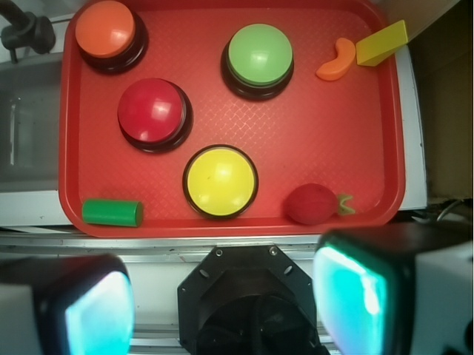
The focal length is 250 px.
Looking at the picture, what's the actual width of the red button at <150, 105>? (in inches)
Approximately 3 in.
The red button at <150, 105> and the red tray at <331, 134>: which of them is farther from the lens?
The red tray.
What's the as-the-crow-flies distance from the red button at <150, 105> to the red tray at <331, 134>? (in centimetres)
Approximately 21 cm.
